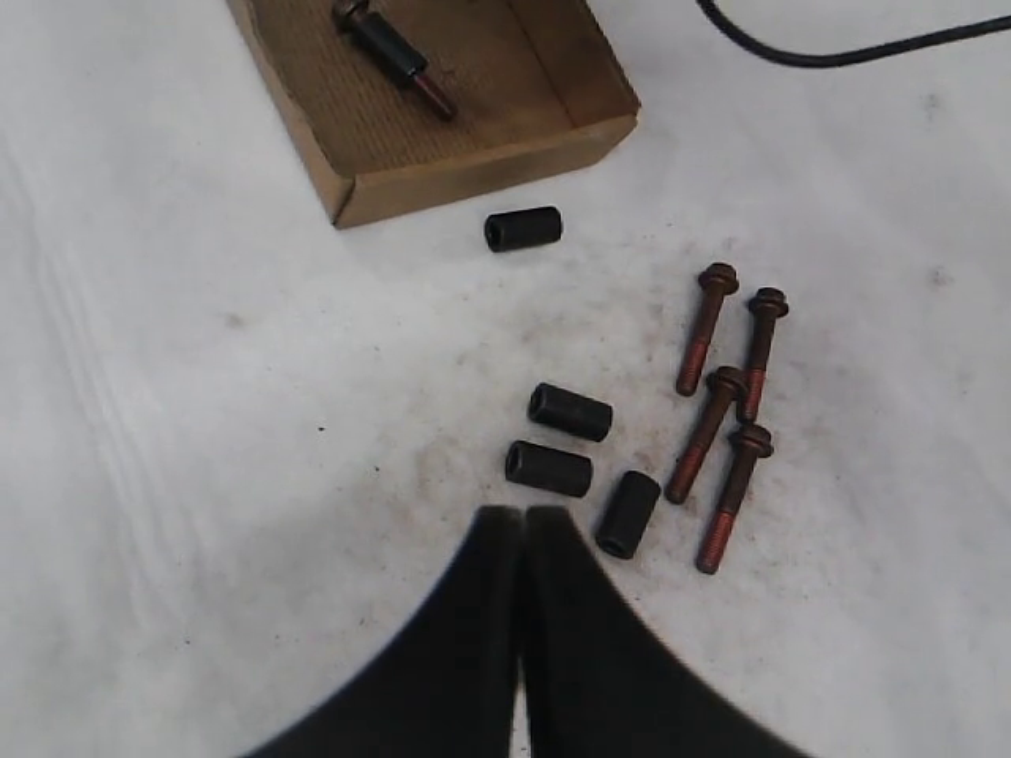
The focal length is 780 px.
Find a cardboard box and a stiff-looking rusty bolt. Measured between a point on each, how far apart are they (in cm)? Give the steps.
Cardboard box: at (534, 79), depth ≈ 41.2 cm
Stiff-looking rusty bolt: at (752, 441), depth ≈ 36.4 cm
Offset in the image plane ≈ 21.0 cm
Depth offset = 41.2 − 36.4 = 4.8 cm
Distance = √(offset in the image plane² + depth offset²) = √(21.0² + 4.8²) = 21.5 cm
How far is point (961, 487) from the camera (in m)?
0.421
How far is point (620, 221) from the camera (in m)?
0.400
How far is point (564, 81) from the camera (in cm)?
41.0
